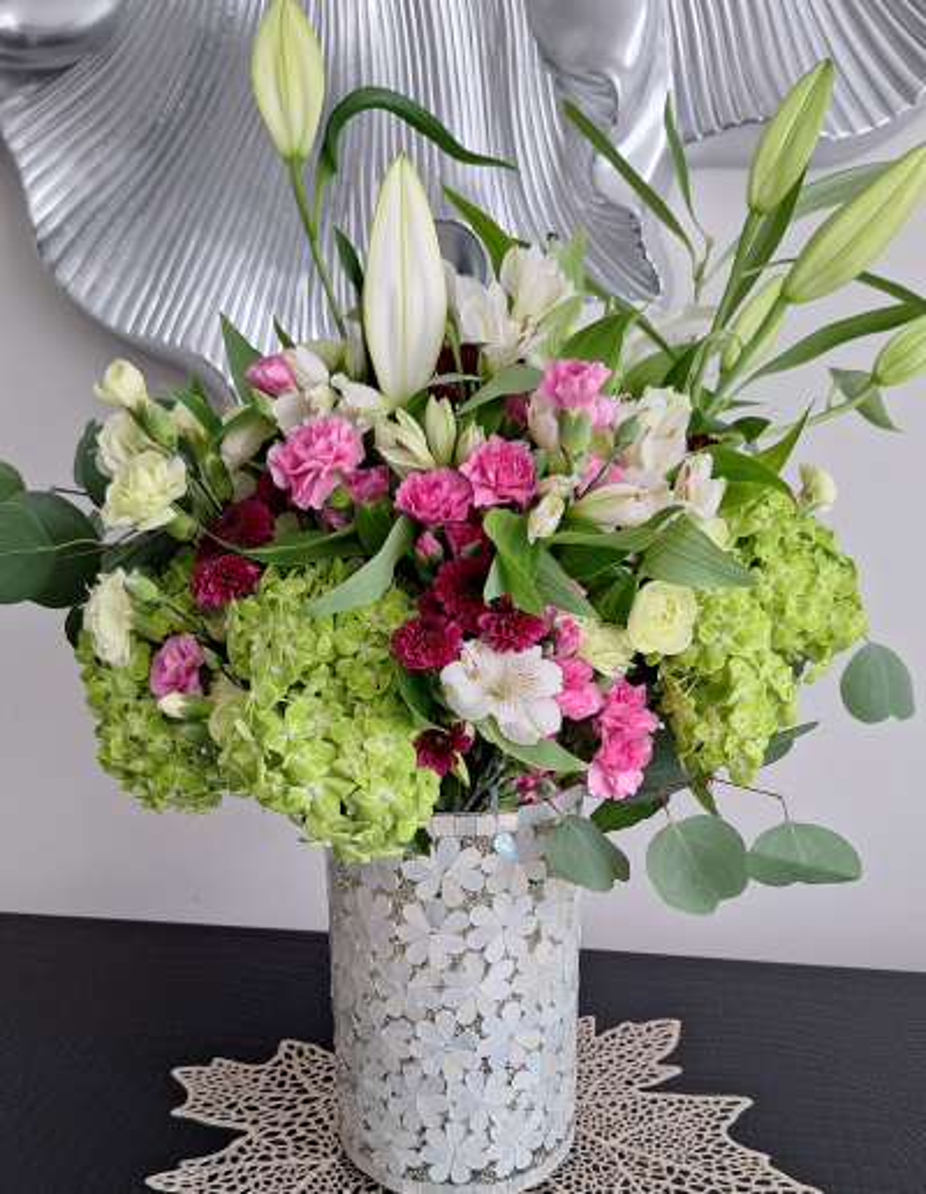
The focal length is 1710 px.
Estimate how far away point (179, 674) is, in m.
0.90
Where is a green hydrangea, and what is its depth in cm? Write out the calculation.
Pixel: (760, 637)
Edge pixels: (700, 771), (816, 519)
Apparent size = √((816 − 700)² + (771 − 519)²) = 277 px
Actual size ≈ 14.5 cm
Distance from the camera = focal length × actual size ÷ apparent size = 1710 × 14.5 ÷ 277 = 89.5 cm
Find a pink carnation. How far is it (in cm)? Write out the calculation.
Pixel: (315, 459)
Edge pixels: (281, 487), (353, 424)
Apparent size = √((353 − 281)² + (487 − 424)²) = 96 px
Actual size ≈ 4.7 cm
Distance from the camera = focal length × actual size ÷ apparent size = 1710 × 4.7 ÷ 96 = 83.7 cm
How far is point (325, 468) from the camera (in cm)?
83.4
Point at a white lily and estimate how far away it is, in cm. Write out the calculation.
Pixel: (403, 285)
Edge pixels: (403, 153), (403, 401)
Apparent size = 401 − 153 = 248 px
Actual size ≈ 12.1 cm
Distance from the camera = focal length × actual size ÷ apparent size = 1710 × 12.1 ÷ 248 = 83.4 cm
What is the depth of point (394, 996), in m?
0.95
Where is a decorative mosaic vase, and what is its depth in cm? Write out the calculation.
Pixel: (459, 1007)
Edge pixels: (450, 1192), (468, 817)
Apparent size = √((468 − 450)² + (1192 − 817)²) = 375 px
Actual size ≈ 20.8 cm
Distance from the camera = focal length × actual size ÷ apparent size = 1710 × 20.8 ÷ 375 = 94.8 cm
